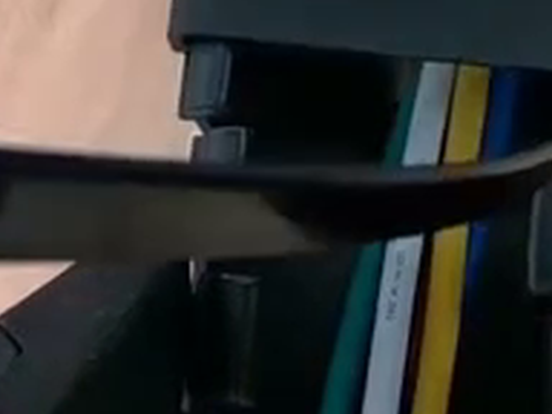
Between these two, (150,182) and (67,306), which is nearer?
(150,182)

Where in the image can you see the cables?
(398, 332)

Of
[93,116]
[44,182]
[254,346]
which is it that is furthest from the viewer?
[93,116]

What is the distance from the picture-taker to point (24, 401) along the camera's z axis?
65mm

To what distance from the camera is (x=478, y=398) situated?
9.8cm

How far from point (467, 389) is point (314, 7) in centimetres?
4.2

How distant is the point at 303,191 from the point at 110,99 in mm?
85

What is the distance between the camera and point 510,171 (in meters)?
0.08

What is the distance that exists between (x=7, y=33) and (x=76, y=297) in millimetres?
75

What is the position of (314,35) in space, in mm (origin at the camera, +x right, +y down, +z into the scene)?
(4, -17, 92)

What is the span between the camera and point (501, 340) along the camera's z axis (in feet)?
0.32

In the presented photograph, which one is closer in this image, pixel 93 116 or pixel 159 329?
pixel 159 329

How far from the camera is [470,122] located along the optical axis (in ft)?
0.32

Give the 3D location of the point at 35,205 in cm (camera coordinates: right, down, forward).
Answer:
(-1.3, 0.0, 5.0)

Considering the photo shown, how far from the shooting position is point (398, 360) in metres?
0.10

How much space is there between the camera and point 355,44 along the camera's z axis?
0.09 m

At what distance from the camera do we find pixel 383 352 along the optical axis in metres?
0.10
